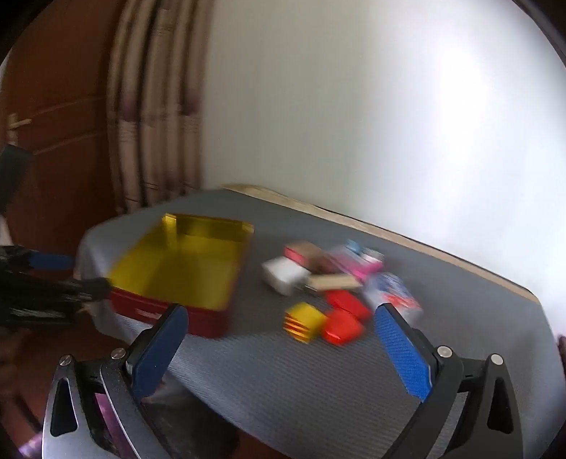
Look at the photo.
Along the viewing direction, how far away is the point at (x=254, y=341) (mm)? 245 millimetres
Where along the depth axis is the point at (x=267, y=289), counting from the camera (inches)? 12.8 inches
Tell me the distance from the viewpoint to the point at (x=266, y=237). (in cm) 45.7 centimetres
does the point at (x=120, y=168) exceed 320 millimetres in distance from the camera Yes
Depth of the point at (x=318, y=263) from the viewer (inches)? 14.2 inches
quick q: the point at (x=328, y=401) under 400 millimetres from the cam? Yes
